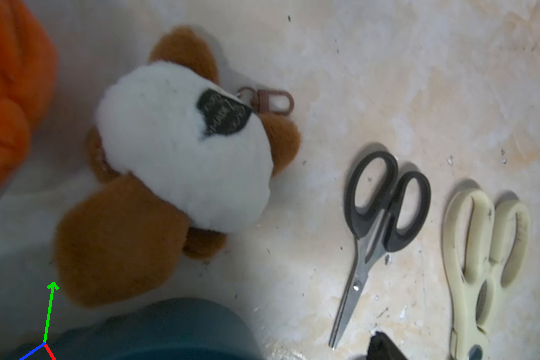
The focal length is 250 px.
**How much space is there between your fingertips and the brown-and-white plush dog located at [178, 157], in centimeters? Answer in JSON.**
{"estimate_cm": 7.8}

